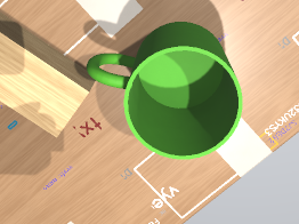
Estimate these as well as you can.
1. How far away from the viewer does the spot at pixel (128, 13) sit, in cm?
44.1
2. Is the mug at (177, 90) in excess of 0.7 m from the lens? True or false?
False.
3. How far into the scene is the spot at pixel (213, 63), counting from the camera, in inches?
17.7
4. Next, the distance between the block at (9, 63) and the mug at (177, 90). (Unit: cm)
15.4
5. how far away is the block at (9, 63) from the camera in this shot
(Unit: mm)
416
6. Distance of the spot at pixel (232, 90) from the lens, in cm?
38.7
